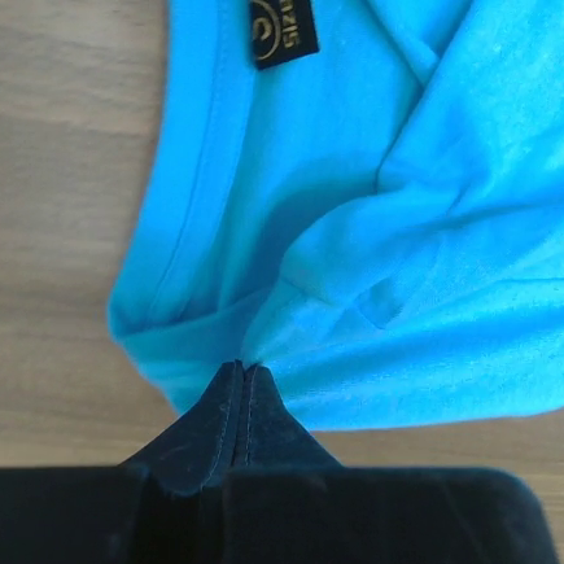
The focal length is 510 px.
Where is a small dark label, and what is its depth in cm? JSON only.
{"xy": [284, 38], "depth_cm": 12.7}
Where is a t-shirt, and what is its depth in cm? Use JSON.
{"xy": [416, 217], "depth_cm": 15.7}
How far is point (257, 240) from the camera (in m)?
0.154
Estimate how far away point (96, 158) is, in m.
0.139
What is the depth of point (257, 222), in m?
0.152
